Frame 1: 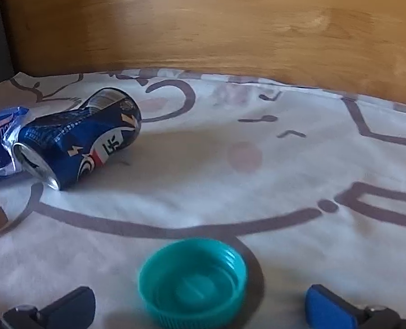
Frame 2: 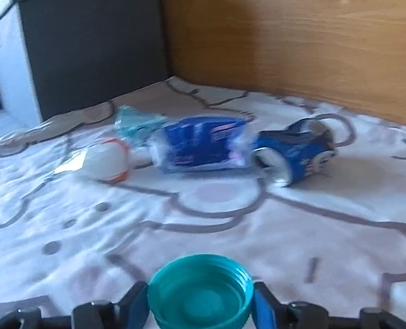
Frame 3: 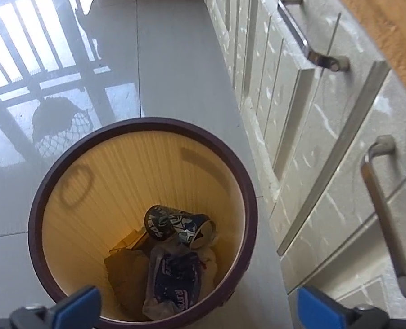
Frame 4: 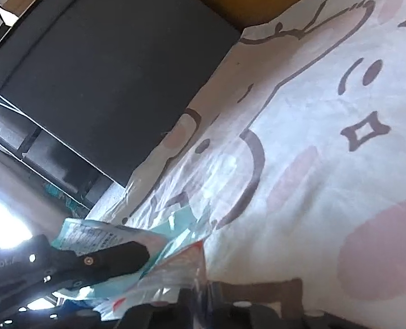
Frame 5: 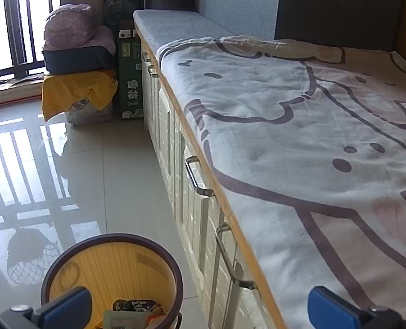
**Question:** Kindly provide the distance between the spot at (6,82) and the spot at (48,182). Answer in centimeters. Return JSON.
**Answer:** {"result_cm": 114.1}

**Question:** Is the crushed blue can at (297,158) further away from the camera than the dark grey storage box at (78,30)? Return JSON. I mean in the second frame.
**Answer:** {"result": false}

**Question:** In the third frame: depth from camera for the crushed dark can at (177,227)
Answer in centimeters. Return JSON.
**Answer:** {"result_cm": 47.5}

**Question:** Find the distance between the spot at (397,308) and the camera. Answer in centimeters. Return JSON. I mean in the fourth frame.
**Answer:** {"result_cm": 8.4}

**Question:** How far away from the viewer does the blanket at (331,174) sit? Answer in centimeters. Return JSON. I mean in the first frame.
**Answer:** {"result_cm": 23.3}

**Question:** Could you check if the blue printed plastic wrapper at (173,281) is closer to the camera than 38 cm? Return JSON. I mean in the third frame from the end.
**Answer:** {"result": false}

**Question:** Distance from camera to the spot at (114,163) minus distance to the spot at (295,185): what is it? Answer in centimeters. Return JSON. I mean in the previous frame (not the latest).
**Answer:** {"result_cm": 34.6}

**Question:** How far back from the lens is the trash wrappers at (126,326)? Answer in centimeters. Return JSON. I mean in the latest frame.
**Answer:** {"result_cm": 59.1}

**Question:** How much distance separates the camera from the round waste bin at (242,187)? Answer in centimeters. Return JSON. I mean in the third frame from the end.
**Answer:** {"result_cm": 34.9}

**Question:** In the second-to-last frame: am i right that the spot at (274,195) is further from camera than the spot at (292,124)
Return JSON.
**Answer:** {"result": false}

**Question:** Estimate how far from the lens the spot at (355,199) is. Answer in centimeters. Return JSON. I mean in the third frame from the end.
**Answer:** {"result_cm": 23.1}

